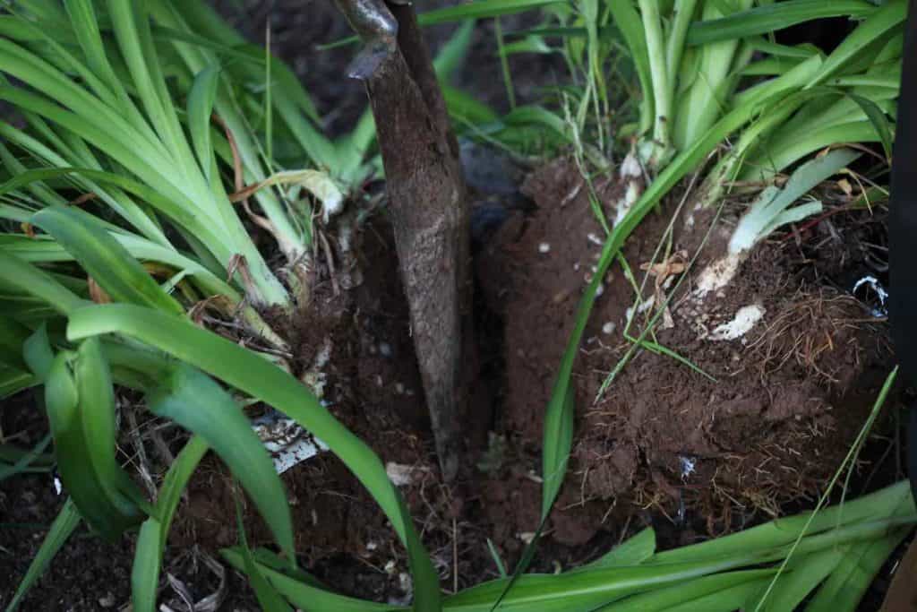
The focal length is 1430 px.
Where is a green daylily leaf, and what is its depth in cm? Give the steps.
Position in the image: (226, 441)
Opposite edges: (161, 331), (294, 558)
Size in pixels = √((294 - 161)² + (558 - 331)²) = 263 px
Physical size ≈ 11.4 cm
Distance from the camera = focal length · physical size / size in pixels = 1430 · 11.4 / 263 = 62.0 cm
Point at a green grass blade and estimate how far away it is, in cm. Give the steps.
Position in the image: (643, 209)
Opposite edges: (546, 410), (789, 74)
Size in pixels = √((789 - 546)² + (410 - 74)²) = 415 px
Physical size ≈ 22.2 cm
Distance from the camera = focal length · physical size / size in pixels = 1430 · 22.2 / 415 = 76.5 cm
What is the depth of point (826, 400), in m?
0.748
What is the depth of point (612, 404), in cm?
78.5
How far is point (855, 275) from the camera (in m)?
0.786
